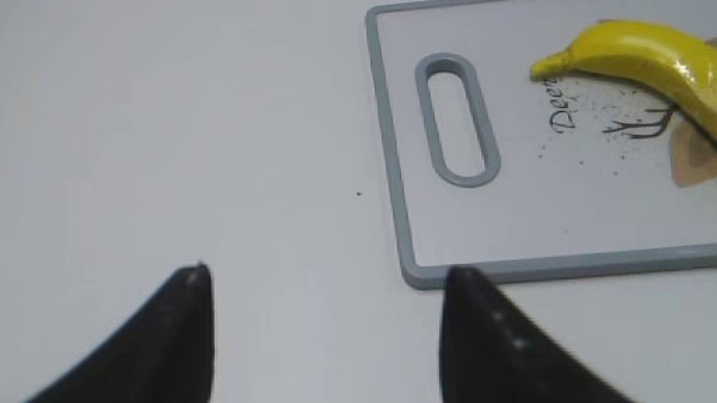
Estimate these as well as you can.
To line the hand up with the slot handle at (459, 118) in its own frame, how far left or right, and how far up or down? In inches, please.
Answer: right by 3.5 inches and down by 2.8 inches
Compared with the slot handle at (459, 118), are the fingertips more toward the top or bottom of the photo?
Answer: bottom
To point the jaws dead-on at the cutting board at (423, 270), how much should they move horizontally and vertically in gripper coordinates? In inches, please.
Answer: right by 2.2 inches and down by 4.9 inches
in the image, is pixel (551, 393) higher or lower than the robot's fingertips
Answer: lower
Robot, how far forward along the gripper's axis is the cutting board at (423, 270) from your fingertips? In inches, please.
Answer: approx. 8.7 inches
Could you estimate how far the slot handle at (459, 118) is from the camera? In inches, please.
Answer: approx. 17.2 inches
